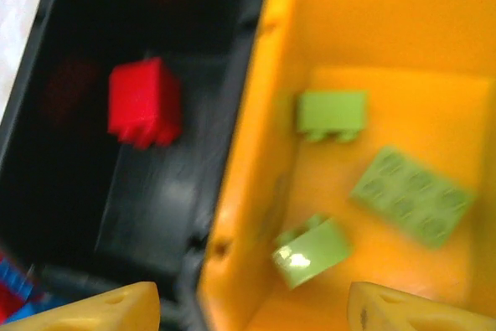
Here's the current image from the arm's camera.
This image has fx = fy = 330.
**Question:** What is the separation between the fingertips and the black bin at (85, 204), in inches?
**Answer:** 6.2 inches.

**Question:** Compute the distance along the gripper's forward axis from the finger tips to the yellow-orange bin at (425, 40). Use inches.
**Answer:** 3.9 inches.

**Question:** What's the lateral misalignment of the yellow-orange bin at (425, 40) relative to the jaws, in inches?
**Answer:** Right by 3.3 inches.

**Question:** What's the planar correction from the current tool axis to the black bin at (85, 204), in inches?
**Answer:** Left by 4.2 inches / down by 1.4 inches.

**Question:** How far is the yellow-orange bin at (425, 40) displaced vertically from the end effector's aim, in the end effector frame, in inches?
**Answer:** Up by 2.4 inches.

